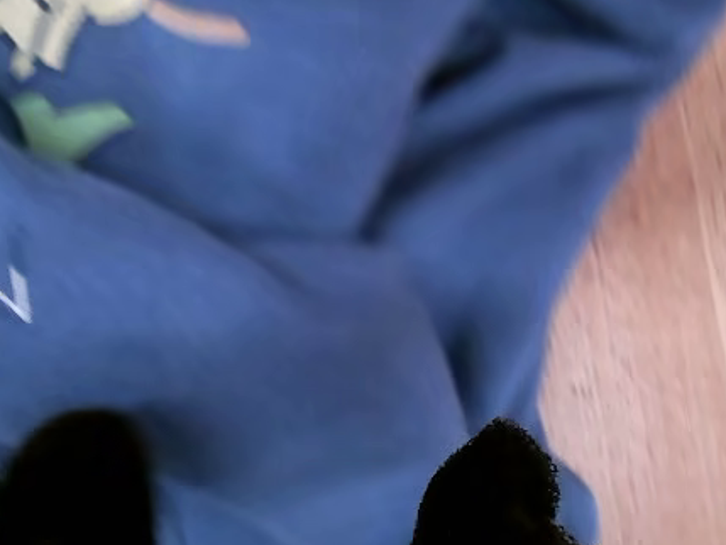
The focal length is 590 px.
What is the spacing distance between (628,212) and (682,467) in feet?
0.28

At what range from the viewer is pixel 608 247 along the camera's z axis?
0.19m

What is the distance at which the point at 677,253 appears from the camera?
194 millimetres

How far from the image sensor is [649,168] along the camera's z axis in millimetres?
191

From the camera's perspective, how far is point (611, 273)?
0.19m

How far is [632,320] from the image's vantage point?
19.3 cm

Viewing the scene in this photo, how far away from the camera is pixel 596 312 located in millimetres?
191

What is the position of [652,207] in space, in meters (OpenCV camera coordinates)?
(0.098, -0.022, 0.192)

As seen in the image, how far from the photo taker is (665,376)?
19.3 centimetres

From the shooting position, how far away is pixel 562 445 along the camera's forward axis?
0.18 meters

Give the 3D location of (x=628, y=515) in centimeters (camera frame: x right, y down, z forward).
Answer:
(8.5, 7.8, 18.8)

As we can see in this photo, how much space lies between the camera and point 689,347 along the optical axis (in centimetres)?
19.5

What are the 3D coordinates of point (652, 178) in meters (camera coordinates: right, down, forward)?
(0.099, -0.032, 0.192)
